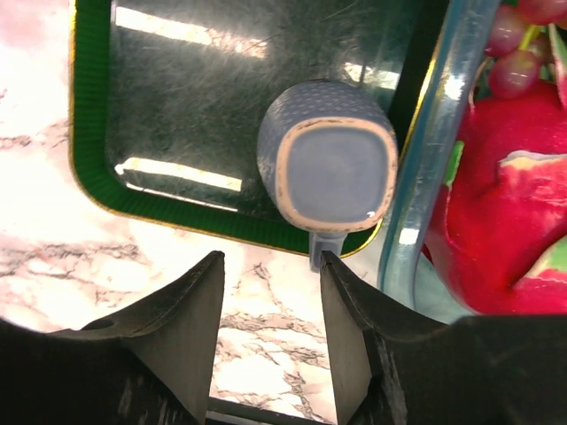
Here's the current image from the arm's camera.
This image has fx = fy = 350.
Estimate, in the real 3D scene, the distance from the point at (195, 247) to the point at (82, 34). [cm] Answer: approx. 14 cm
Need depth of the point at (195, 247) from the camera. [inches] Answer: approx. 9 in
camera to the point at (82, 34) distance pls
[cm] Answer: approx. 18 cm
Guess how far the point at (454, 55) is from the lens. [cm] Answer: approx. 12 cm
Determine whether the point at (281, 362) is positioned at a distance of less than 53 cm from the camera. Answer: yes
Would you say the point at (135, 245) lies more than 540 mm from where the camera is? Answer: no
